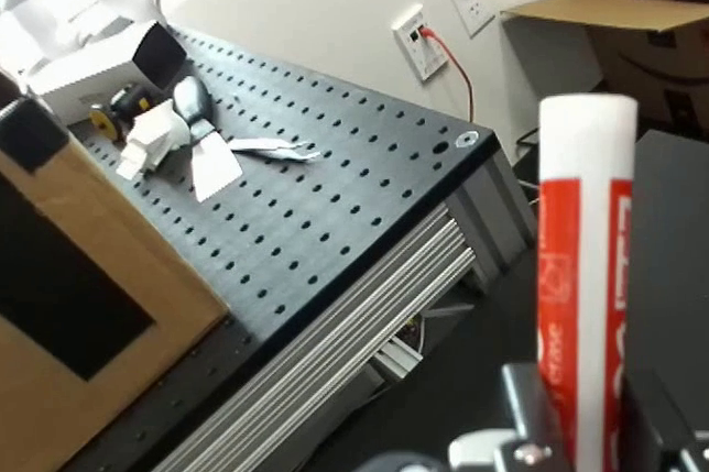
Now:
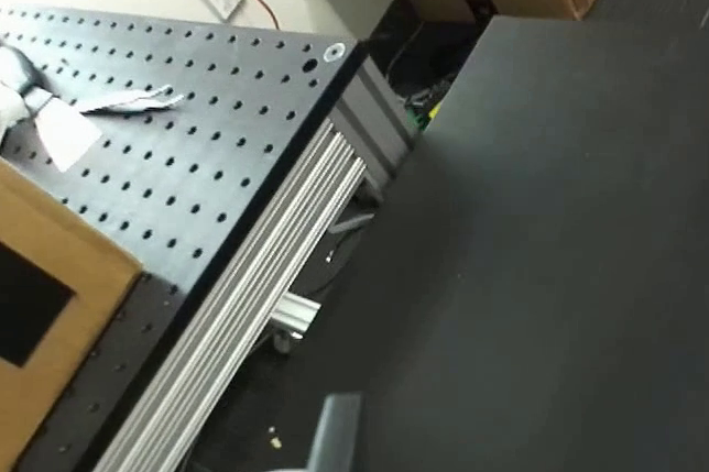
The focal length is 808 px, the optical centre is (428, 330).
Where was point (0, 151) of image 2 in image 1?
[155, 170]
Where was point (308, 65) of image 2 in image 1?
[439, 147]
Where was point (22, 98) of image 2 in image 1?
[188, 126]
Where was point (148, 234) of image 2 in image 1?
[245, 280]
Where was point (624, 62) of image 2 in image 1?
out of view
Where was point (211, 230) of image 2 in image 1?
[300, 290]
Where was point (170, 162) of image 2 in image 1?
[288, 214]
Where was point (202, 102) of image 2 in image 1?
[334, 163]
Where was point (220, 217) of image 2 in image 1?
[312, 279]
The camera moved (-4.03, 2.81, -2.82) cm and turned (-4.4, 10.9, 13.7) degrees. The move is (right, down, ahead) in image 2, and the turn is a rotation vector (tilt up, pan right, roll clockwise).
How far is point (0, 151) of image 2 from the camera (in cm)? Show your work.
Same point in image 1: (155, 170)
Lens distortion: small
Without the rotation = (155, 170) rotated by (4.4, -10.9, -13.7) degrees = (-78, 184)
Parallax in x = -78 - 0 = -78 px
Pixels from centre = -78 - 428 = -506 px
Depth = (focal length · move right - pixels from centre · move ahead) / parallax = (808 · (-4.03) - (-506) · (-2.82)) / (-78) = (-3256.24 - 1426.92) / (-78) = -4683.16 / (-78) = 60.0 cm
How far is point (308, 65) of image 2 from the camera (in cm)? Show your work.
Same point in image 1: (439, 147)
Lens distortion: small
Without the rotation = (439, 147) rotated by (4.4, -10.9, -13.7) degrees = (230, 98)
Parallax in x = 230 - 308 = -78 px
Pixels from centre = 230 - 428 = -198 px
Depth = (focal length · move right - pixels from centre · move ahead) / parallax = (808 · (-4.03) - (-198) · (-2.82)) / (-78) = (-3256.24 - 558.36) / (-78) = -3814.6 / (-78) = 48.9 cm
